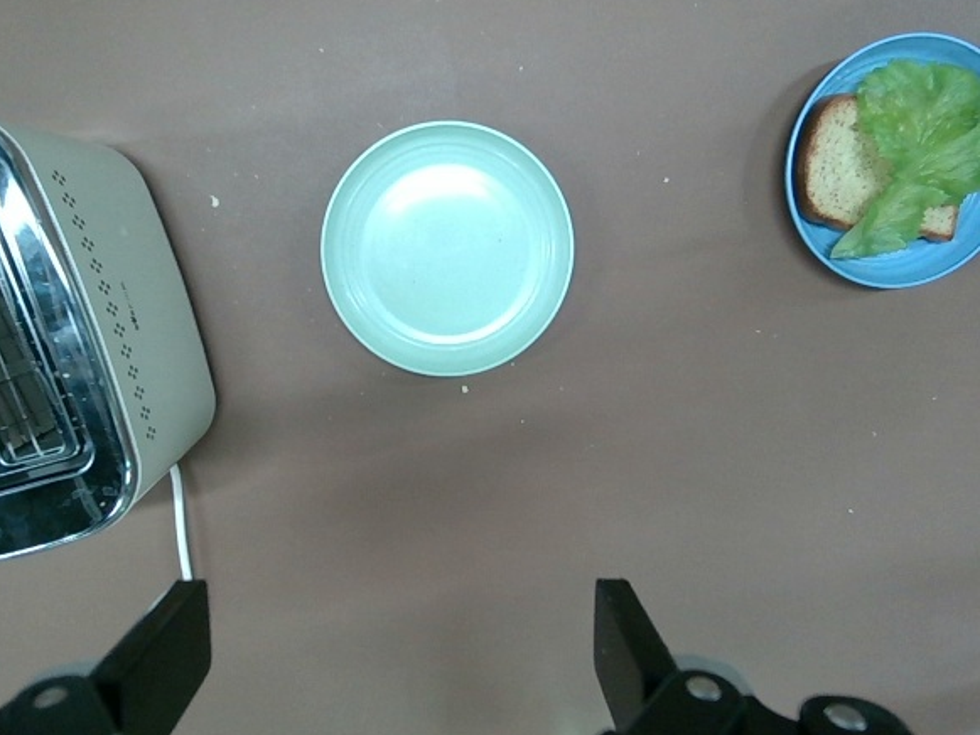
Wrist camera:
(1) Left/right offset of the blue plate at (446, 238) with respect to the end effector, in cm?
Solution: 1.0 centimetres right
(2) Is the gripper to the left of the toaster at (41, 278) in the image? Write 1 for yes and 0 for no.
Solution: 0
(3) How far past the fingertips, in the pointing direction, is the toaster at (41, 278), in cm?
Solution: 19.1 centimetres
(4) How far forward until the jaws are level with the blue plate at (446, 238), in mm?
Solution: 376 millimetres
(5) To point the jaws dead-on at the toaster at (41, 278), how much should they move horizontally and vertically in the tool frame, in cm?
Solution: 20.6 centimetres left / 8.2 centimetres up
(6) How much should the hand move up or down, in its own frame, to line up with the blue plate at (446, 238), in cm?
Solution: 11.7 centimetres up
